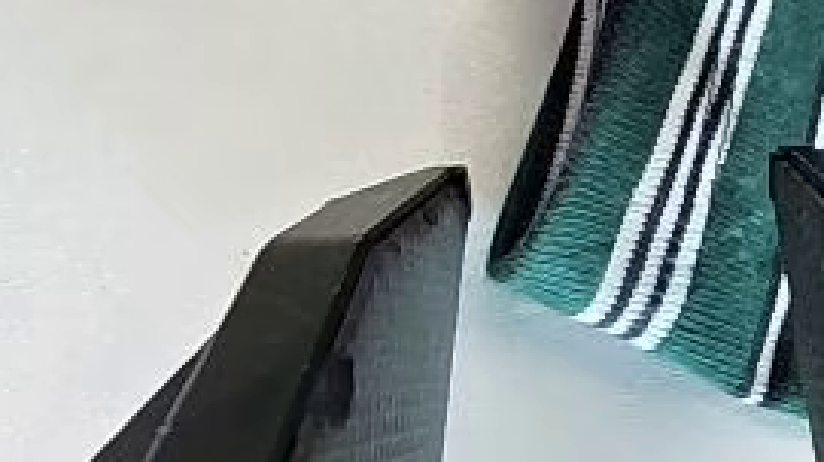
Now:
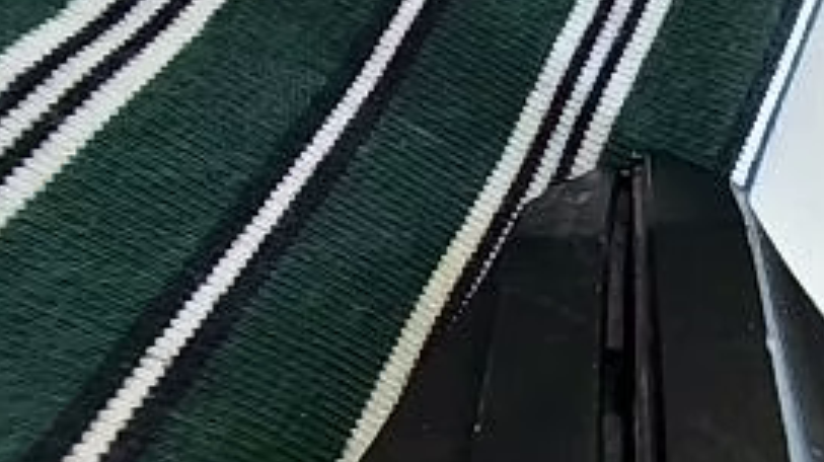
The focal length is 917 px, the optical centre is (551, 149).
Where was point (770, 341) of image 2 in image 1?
on the gripper
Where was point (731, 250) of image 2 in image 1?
on the gripper
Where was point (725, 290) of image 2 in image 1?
on the gripper
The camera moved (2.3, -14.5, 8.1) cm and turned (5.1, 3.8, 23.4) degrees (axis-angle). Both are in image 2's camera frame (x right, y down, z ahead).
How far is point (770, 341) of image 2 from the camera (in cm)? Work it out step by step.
In image 1: it moves with the camera, so can't triangulate
Estimated depth ≈ 6.3 cm
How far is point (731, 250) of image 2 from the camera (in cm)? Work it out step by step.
In image 1: it moves with the camera, so can't triangulate
Estimated depth ≈ 7.1 cm
